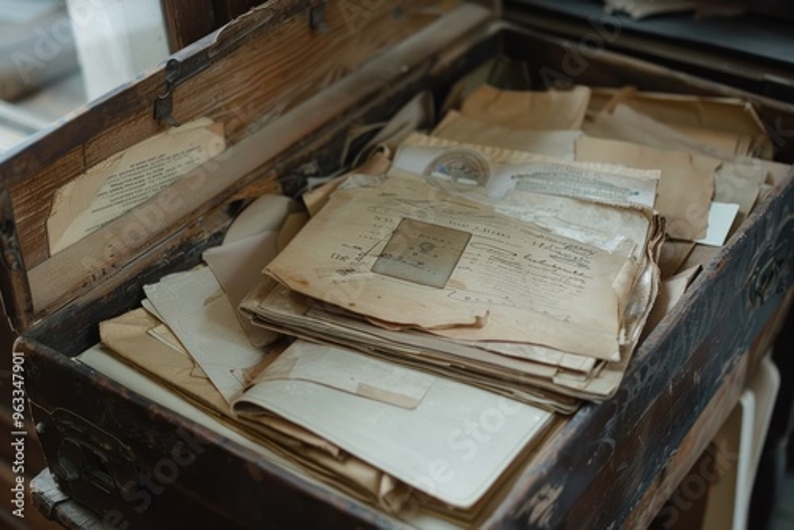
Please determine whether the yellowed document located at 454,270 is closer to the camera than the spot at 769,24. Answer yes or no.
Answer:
Yes
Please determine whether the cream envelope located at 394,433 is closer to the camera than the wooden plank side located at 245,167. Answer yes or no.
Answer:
Yes
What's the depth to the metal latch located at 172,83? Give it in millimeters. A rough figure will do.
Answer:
About 1168 mm
